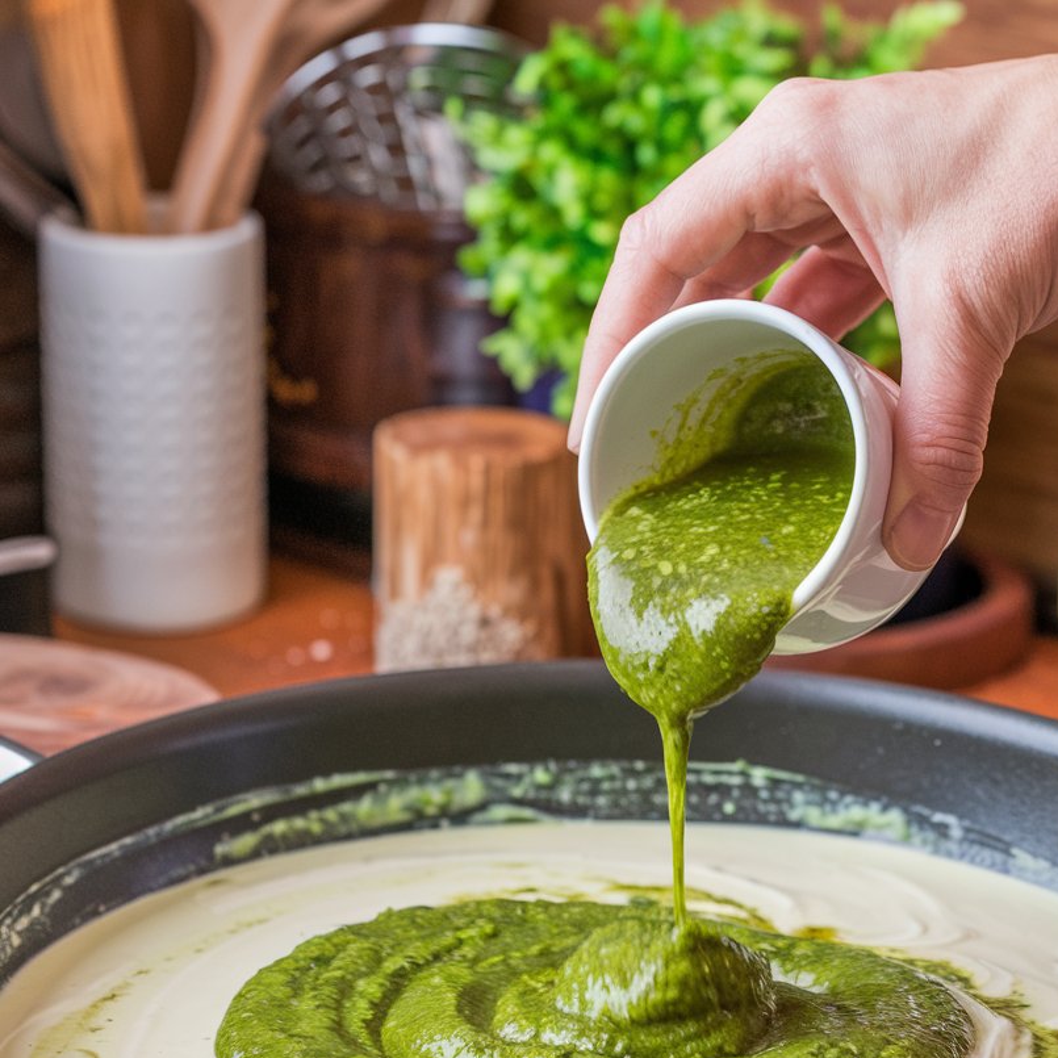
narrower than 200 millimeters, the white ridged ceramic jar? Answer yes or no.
yes
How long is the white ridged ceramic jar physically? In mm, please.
I make the white ridged ceramic jar about 140 millimeters.
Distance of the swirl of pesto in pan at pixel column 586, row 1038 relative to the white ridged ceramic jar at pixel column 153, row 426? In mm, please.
393 millimeters
